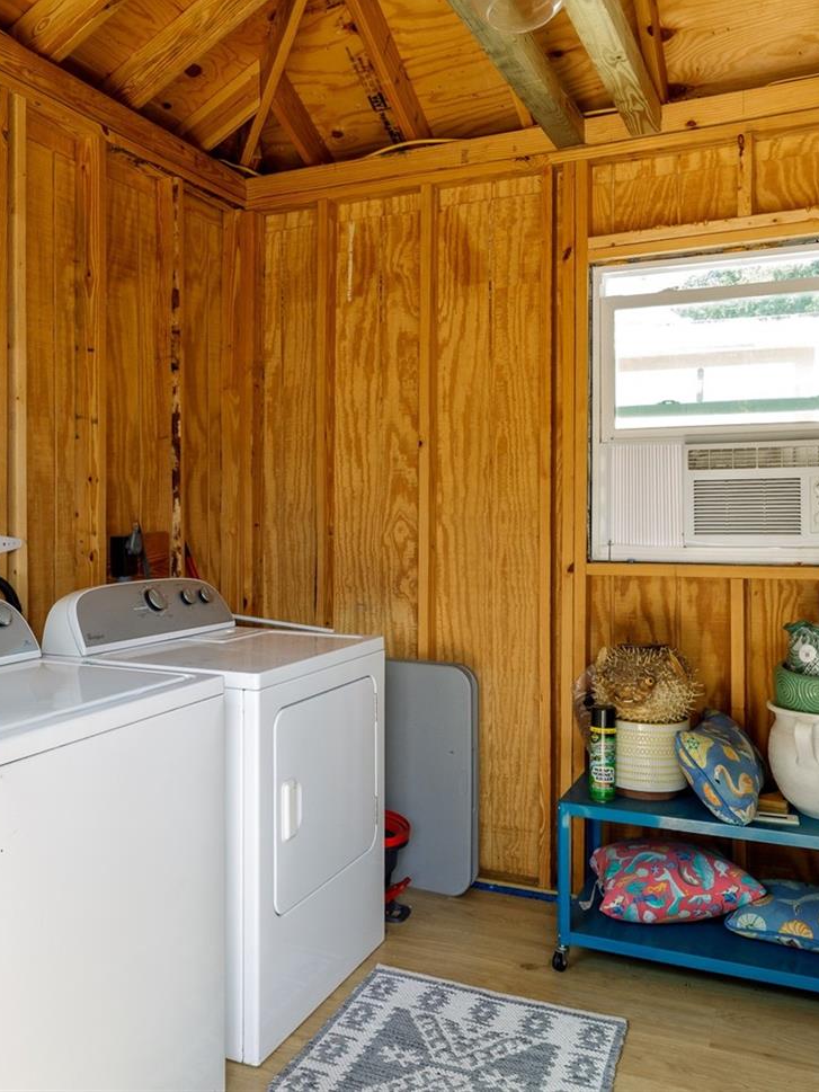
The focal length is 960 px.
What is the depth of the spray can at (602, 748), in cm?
273.4
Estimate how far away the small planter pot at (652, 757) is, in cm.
271.7
